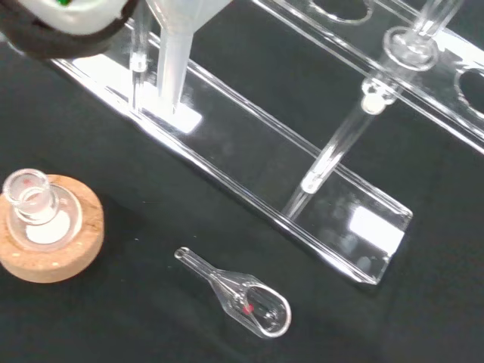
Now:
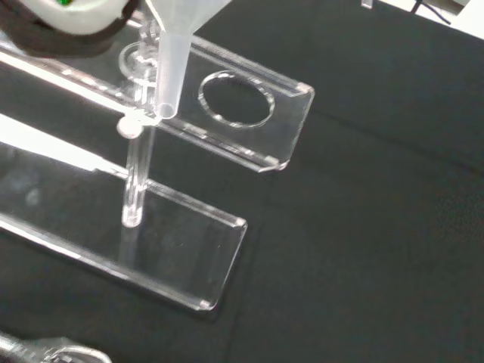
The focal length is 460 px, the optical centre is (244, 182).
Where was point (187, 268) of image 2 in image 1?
[353, 241]
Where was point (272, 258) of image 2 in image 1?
[430, 251]
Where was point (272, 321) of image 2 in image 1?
[426, 310]
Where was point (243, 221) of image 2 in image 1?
[408, 212]
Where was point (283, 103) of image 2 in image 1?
out of view
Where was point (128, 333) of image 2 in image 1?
[299, 285]
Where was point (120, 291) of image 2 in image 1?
[294, 247]
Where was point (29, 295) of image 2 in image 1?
[222, 232]
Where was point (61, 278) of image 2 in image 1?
[248, 224]
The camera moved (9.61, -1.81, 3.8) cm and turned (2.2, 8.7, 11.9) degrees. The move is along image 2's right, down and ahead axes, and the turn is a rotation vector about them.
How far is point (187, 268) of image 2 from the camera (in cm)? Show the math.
In image 1: (353, 241)
Lens distortion: small
With the camera's turn undone = (353, 241) rotated by (-2.2, -8.7, -11.9) degrees = (293, 241)
Disparity in x = 293 − 187 = 106 px
Pixels from centre = 293 − 244 = 49 px
Depth = (focal length × move right − pixels from centre × move ahead) ÷ disparity = (460 × 9.61 − 49 × 3.8) ÷ 106 = (4420.6 − 186.2) ÷ 106 = 4234.4 ÷ 106 = 39.9 cm
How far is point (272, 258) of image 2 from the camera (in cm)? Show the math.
In image 1: (430, 251)
Lens distortion: small
With the camera's turn undone = (430, 251) rotated by (-2.2, -8.7, -11.9) degrees = (365, 234)
Disparity in x = 365 − 272 = 93 px
Pixels from centre = 365 − 244 = 121 px
Depth = (focal length × move right − pixels from centre × move ahead) ÷ disparity = (460 × 9.61 − 121 × 3.8) ÷ 93 = (4420.6 − 459.8) ÷ 93 = 3960.8 ÷ 93 = 42.6 cm
